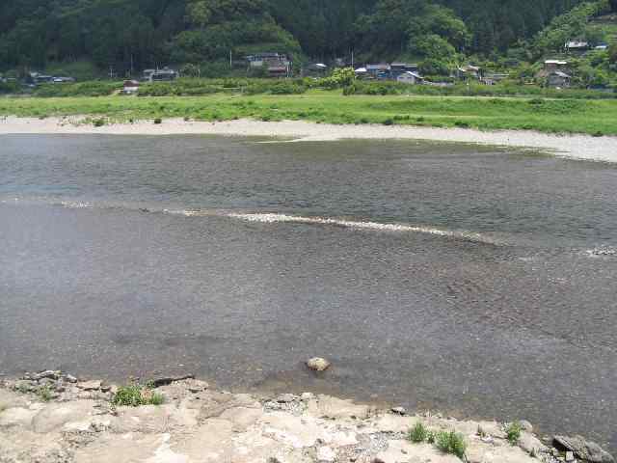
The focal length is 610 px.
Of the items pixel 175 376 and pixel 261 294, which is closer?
pixel 175 376

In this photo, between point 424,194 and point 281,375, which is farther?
point 424,194

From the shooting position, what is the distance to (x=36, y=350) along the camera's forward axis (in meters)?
14.2

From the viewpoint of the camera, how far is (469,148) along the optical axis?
48.3 metres

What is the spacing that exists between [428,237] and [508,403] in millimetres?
12016

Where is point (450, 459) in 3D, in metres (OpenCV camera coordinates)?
(2.22, 3.57, 9.57)

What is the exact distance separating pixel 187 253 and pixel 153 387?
9.89 metres

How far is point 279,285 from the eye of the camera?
1864 cm

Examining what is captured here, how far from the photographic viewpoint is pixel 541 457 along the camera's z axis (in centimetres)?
984

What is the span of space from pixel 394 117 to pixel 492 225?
1543 inches

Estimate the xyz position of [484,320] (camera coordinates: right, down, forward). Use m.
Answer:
(4.57, 2.31, 15.88)

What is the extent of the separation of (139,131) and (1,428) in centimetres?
5407

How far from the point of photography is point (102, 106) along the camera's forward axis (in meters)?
77.9

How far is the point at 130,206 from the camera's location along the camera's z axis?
29.1 metres

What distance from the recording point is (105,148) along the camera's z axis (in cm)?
4988

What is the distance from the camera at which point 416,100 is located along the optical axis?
74750mm

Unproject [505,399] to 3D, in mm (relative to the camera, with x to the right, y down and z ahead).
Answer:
(3877, 3308, 12031)

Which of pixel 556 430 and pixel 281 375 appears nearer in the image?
pixel 556 430

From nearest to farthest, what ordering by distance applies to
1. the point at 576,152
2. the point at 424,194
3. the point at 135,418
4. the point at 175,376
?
the point at 135,418, the point at 175,376, the point at 424,194, the point at 576,152

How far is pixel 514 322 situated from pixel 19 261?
16168 millimetres

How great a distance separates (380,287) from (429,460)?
353 inches

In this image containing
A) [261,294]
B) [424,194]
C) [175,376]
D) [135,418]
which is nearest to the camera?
[135,418]

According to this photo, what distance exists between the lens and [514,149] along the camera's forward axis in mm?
47469
